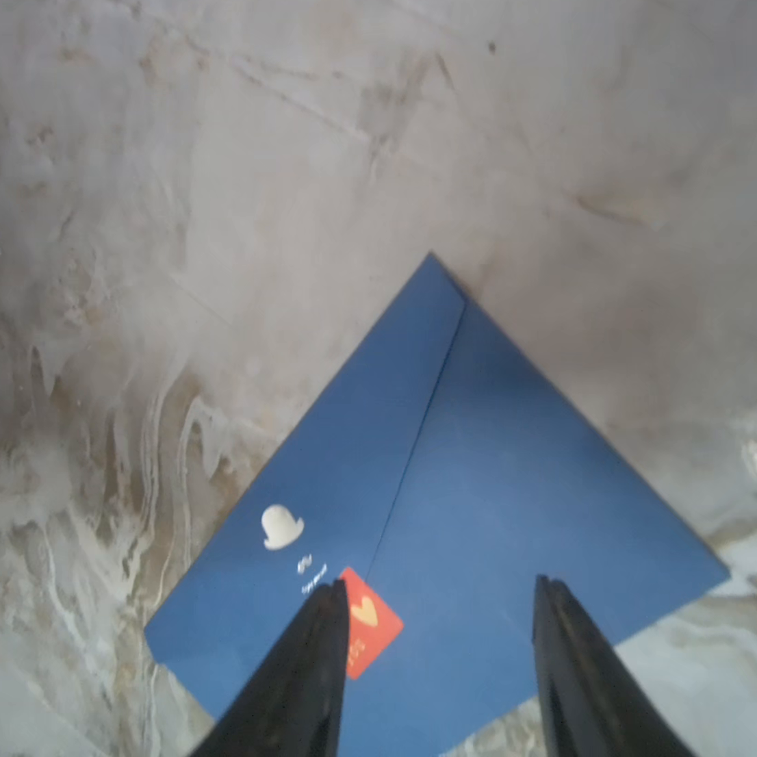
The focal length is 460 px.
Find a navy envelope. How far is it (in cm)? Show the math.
Pixel: (444, 473)
Opposite edges: (282, 444), (523, 701)
Span in pixels = √((523 - 282)² + (701 - 444)²) = 352 px
Physical span ≈ 10.9 cm
Depth = focal length × physical span / span in pixels = 460 × 10.9 / 352 = 14.2 cm
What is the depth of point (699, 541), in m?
0.12
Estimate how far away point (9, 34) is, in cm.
16.7
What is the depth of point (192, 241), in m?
0.16
